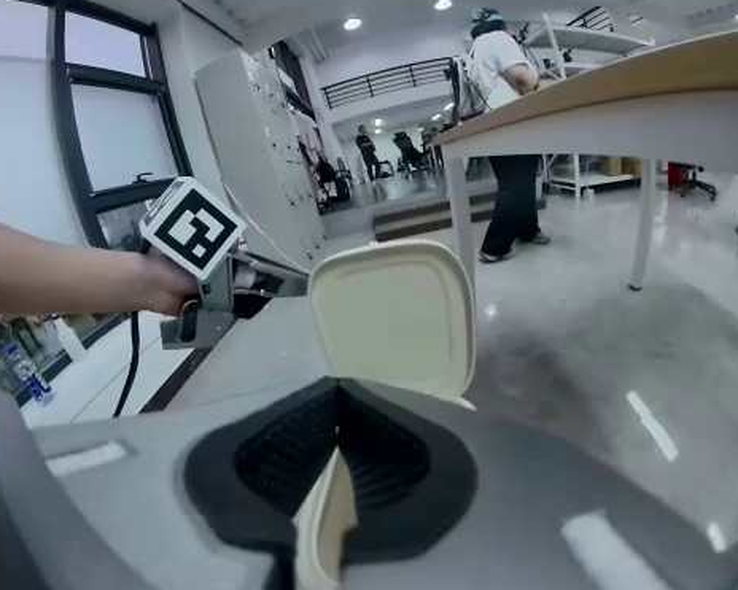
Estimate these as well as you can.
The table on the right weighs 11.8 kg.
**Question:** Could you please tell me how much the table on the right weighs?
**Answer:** 11.8 kg

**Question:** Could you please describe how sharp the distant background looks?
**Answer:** The distant background looks somewhat soft and lacks fine detail.

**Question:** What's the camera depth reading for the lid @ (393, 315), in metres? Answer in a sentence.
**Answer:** The range from the camera to the lid @ (393, 315) is 0.291 m.

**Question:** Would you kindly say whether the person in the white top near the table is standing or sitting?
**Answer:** Standing

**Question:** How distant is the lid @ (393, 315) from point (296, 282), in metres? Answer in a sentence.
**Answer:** The actual distance between point (296, 282) and the lid @ (393, 315) is close to 0.122 m.

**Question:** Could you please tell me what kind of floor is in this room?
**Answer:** A shiny, pale grey floor

